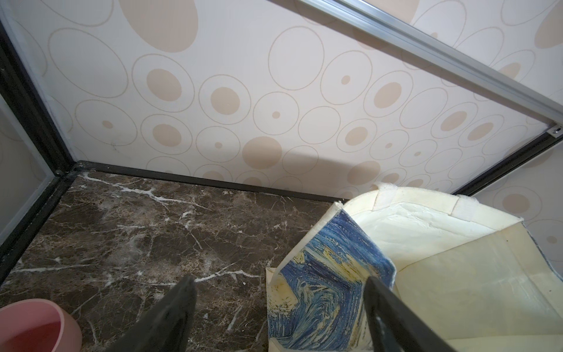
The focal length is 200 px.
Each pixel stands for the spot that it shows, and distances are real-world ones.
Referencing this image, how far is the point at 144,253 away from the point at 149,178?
184 mm

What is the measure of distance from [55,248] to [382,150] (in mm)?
734

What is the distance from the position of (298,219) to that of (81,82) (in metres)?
0.521

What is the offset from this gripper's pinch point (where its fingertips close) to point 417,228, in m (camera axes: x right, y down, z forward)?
(0.237, 0.034, 0.242)

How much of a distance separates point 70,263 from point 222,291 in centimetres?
25.4

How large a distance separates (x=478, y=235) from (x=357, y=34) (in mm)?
378

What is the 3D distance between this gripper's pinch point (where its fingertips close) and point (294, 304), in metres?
0.310

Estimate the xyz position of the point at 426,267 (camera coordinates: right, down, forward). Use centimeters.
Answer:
(31.6, 18.4, 42.2)

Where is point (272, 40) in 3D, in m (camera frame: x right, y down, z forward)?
(-0.012, -0.215, 0.335)

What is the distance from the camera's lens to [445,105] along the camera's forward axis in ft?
1.548

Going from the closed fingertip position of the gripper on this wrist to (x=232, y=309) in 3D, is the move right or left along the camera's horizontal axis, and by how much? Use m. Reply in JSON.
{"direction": "left", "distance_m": 0.087}

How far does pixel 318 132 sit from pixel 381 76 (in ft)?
0.552

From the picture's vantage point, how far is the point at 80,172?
1.402ft

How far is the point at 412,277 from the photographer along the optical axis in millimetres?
448

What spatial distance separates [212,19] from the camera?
304 mm

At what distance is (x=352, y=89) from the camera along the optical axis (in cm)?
41.6

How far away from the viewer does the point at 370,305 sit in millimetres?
90

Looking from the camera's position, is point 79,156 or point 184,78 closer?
point 184,78

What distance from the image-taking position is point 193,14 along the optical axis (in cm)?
29.8

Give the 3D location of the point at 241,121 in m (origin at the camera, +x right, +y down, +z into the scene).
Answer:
(-0.086, -0.113, 0.444)

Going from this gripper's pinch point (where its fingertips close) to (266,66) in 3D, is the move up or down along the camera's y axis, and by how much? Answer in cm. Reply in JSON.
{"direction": "up", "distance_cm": 23.9}

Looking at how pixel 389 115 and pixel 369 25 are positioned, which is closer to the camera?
pixel 369 25

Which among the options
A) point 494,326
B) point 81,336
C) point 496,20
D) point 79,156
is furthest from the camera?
point 79,156

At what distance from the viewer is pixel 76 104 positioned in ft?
1.220

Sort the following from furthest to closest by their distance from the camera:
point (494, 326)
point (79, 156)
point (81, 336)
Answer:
point (79, 156) > point (494, 326) > point (81, 336)

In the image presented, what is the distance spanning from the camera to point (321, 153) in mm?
544

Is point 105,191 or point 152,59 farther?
point 105,191
